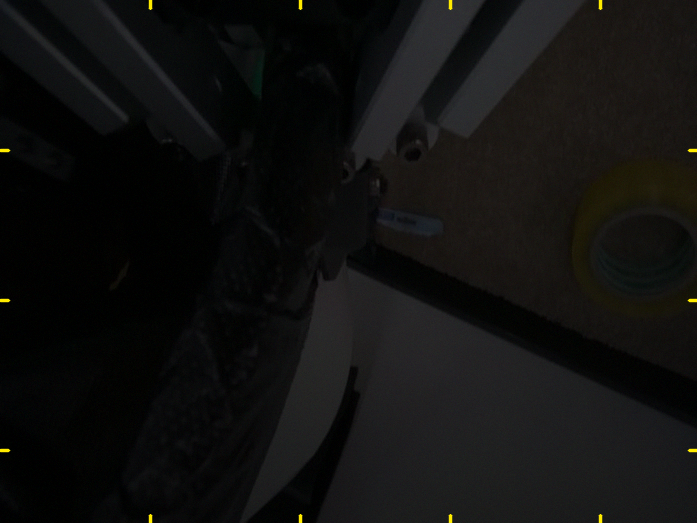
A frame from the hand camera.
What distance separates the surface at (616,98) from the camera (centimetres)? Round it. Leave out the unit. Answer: 34
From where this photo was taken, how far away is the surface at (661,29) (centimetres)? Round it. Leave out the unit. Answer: 30
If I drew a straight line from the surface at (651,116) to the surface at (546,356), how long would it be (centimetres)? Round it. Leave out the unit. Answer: 23
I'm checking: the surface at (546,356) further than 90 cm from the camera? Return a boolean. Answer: False
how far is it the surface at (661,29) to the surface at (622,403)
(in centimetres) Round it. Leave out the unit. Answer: 31
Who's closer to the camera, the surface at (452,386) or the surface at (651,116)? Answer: surface at (651,116)
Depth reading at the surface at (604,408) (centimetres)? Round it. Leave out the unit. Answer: 42
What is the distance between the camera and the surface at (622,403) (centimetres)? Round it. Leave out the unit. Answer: 42
